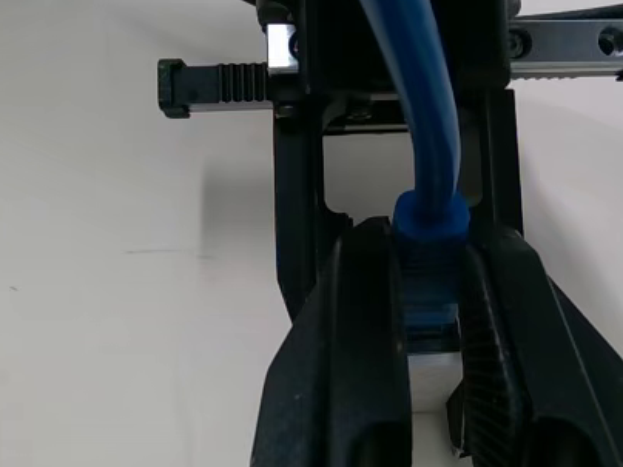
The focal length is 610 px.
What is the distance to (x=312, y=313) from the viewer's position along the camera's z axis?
7.3 cm

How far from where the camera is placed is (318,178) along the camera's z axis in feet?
0.384

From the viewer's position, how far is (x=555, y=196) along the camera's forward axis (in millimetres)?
175

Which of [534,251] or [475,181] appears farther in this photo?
[475,181]

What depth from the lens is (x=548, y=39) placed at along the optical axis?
0.378 ft

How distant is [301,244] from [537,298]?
5.4 centimetres

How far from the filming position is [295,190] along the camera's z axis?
0.116 m

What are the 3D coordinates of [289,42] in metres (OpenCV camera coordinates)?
(-0.004, -0.036, 0.112)

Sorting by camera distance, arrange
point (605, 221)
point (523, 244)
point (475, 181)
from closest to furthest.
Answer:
point (523, 244), point (475, 181), point (605, 221)

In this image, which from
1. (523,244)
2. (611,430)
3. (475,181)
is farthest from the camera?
(475,181)

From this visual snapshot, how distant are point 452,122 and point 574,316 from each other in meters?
0.026

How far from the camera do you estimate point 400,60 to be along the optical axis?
6.1 centimetres

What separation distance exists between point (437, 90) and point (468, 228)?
0.087 ft

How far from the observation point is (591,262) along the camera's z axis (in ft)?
0.545

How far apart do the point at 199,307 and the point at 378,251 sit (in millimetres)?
86

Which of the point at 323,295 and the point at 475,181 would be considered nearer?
the point at 323,295

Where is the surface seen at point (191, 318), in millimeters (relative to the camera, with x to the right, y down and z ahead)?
(-29, 21, 154)

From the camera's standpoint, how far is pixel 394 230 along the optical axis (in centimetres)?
8.6

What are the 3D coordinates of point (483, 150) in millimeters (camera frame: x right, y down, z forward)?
(33, -16, 114)

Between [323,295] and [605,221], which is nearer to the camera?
[323,295]

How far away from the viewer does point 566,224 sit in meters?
0.172

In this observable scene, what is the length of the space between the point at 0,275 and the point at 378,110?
106mm
